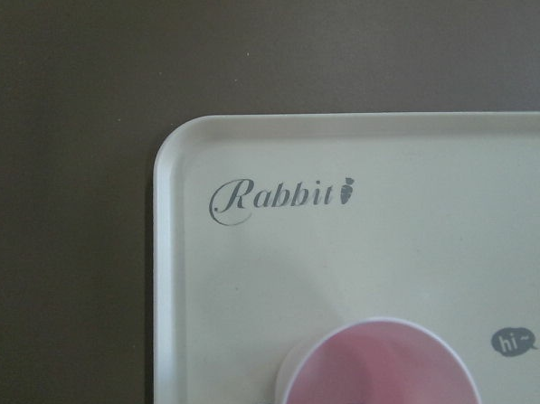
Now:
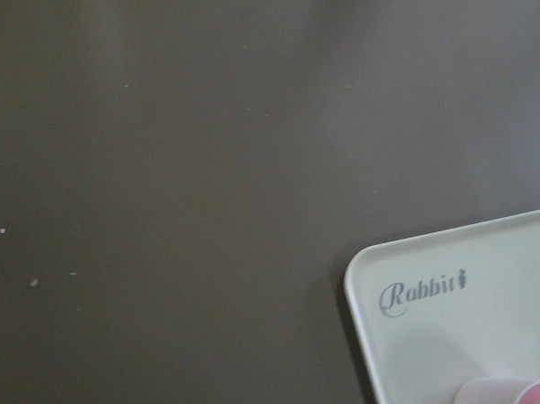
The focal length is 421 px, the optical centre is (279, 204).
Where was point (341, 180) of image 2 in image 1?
[197, 29]
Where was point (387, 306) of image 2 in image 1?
[220, 209]
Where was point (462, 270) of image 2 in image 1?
[350, 179]
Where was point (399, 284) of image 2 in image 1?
[247, 181]
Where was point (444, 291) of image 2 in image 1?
[315, 203]
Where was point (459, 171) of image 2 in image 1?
[377, 49]
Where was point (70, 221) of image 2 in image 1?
out of view
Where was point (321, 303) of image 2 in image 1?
[119, 186]
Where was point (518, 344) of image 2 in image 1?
[416, 299]
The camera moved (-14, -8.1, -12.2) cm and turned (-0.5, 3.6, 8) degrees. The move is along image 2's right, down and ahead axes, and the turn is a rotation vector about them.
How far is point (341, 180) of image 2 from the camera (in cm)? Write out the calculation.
Match in image 1: (197, 29)
Lens distortion: small
Without the rotation = (197, 29) rotated by (0.5, -3.6, -8) degrees = (144, 37)
Parallax in x = 144 - 341 = -197 px
Pixels from centre = 144 - 279 = -135 px
Depth = (focal length * move right - pixels from centre * move ahead) / parallax = (421 * (-14) - (-135) * (-12.2)) / (-197) = (-5894 - 1647) / (-197) = -7541 / (-197) = 38.3 cm
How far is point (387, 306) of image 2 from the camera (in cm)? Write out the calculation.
Match in image 1: (220, 209)
Lens distortion: small
Without the rotation = (220, 209) rotated by (0.5, -3.6, -8) degrees = (194, 215)
Parallax in x = 194 - 387 = -193 px
Pixels from centre = 194 - 279 = -85 px
Depth = (focal length * move right - pixels from centre * move ahead) / parallax = (421 * (-14) - (-85) * (-12.2)) / (-193) = (-5894 - 1037) / (-193) = -6931 / (-193) = 35.9 cm
